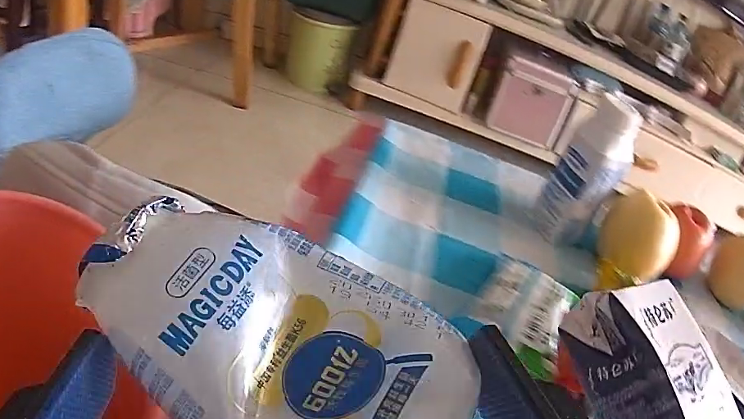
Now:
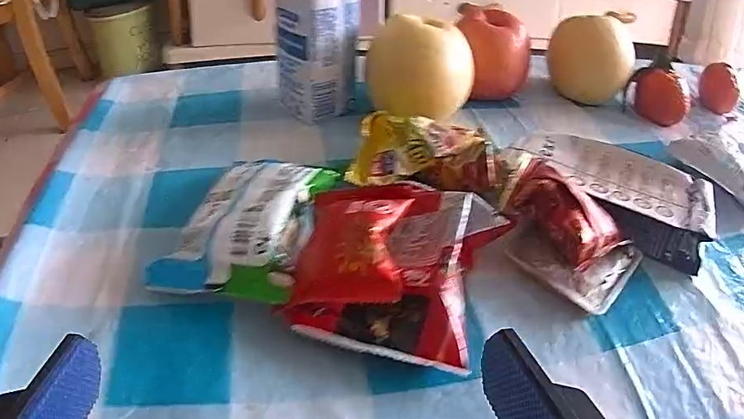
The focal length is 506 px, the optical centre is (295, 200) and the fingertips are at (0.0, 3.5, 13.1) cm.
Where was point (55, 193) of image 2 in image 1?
[357, 213]
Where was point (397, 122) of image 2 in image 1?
[621, 275]
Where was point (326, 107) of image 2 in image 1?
[566, 235]
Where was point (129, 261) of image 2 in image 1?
[425, 304]
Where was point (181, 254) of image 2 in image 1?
[481, 319]
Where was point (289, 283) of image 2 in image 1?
[555, 370]
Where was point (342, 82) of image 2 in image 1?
[585, 222]
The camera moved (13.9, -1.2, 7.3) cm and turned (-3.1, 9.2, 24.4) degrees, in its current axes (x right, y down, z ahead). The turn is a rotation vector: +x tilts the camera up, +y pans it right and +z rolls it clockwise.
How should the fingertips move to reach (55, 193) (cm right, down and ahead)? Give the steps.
Match in image 1: (357, 213)
Lens distortion: too large to triangulate
Depth by eye ~ 30.0 cm
Right of the camera ~ -15.5 cm
Down from the camera ~ -0.5 cm
From the fingertips = (right, down, depth) - fingertips = (-15.5, -0.5, 30.0) - (0.0, 3.5, 13.1) = (-15.5, -4.0, 16.9) cm
Between the fingers? no
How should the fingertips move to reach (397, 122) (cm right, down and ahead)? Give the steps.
Match in image 1: (621, 275)
Lens distortion: too large to triangulate
Depth by eye ~ 30.3 cm
Right of the camera ~ 6.3 cm
Down from the camera ~ -4.8 cm
From the fingertips = (right, down, depth) - fingertips = (6.3, -4.8, 30.3) - (0.0, 3.5, 13.1) = (6.3, -8.3, 17.2) cm
Between the fingers? no
